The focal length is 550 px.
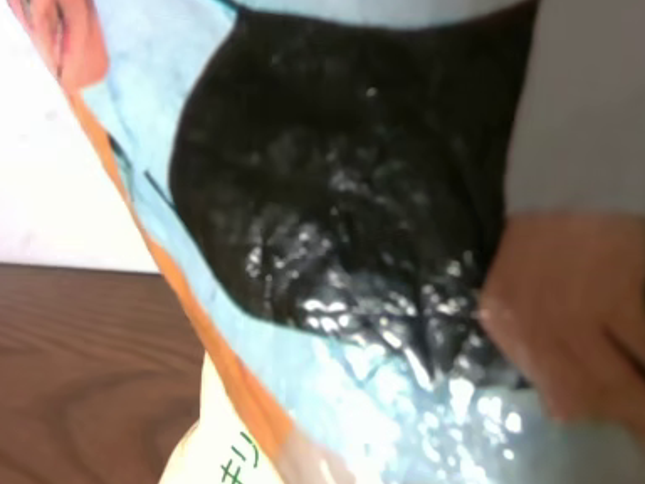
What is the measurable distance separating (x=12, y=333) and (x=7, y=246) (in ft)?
0.223

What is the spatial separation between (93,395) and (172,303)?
0.075 meters

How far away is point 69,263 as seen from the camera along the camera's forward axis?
447 mm

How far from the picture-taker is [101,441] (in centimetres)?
34.7

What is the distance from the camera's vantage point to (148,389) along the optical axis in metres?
0.352

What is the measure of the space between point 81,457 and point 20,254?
0.192m

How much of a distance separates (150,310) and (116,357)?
0.036 meters

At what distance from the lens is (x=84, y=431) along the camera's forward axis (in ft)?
1.173

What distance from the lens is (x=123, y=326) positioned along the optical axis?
0.392 metres

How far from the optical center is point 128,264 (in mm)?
408

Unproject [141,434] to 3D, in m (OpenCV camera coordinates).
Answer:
(-0.105, 0.114, 0.335)

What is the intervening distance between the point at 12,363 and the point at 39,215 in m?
0.125

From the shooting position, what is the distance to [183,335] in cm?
36.2

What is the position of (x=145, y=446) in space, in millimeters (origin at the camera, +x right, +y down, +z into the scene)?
(-101, 119, 330)

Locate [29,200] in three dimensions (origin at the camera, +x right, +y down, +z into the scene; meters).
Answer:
(-0.173, -0.024, 0.355)

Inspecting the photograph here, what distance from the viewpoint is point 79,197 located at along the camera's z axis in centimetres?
32.5

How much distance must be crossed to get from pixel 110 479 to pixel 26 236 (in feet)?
0.619

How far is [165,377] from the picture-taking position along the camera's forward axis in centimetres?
35.0
